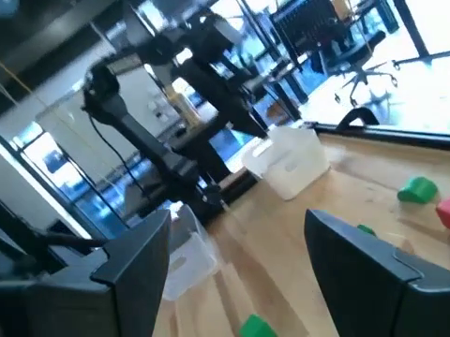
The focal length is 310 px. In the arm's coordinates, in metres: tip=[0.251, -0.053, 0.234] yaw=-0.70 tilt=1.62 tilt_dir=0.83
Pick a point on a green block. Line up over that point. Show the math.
Green block: pixel (418, 192)
Where the gripper would land: below the image
Offset right in the image: about 0.157 m
Offset up in the image: about 0.270 m
Image right, in the arm's axes = (cos(yaw), sin(yaw)) = (cos(-0.70), sin(-0.70)) = (0.765, -0.644)
Image up, in the arm's axes = (-sin(yaw), cos(yaw)) = (0.644, 0.765)
Move = offset right * image right + offset up * image up = 0.157 * (0.765, -0.644) + 0.270 * (0.644, 0.765) = (0.294, 0.105) m
Target = tip + move = (0.251, -0.053) + (0.294, 0.105) = (0.545, 0.052) m
Length of the move = sqrt(0.294^2 + 0.105^2) = 0.312 m
Lined up before the move (within 0.02 m)? 0.312 >= 0.02, so no
